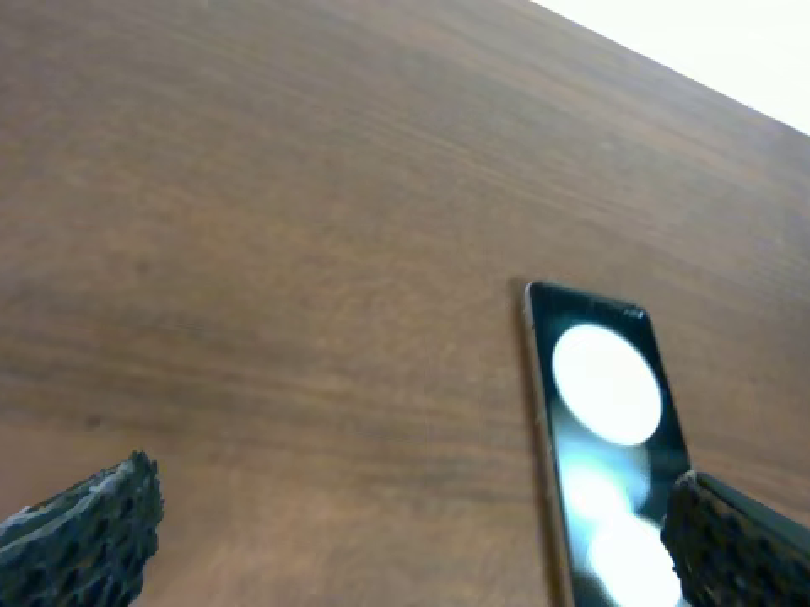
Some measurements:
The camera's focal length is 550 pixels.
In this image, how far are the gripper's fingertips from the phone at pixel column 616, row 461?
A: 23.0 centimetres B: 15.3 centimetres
B
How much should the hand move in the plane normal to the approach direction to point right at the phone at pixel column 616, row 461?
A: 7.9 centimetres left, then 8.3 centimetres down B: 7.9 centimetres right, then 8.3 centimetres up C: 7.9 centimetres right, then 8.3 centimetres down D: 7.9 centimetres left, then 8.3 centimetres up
C
